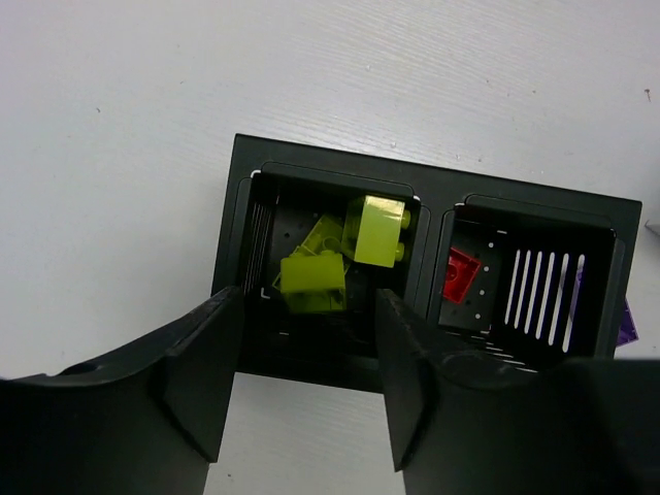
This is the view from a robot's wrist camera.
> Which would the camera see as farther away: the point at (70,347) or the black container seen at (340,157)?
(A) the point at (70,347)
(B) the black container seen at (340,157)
(A)
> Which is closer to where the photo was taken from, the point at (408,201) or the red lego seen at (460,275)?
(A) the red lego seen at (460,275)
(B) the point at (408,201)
(B)
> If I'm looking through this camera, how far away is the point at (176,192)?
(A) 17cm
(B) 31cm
(B)
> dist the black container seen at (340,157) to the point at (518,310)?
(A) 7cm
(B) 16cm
(B)
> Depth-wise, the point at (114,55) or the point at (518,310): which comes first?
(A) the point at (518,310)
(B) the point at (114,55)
(A)
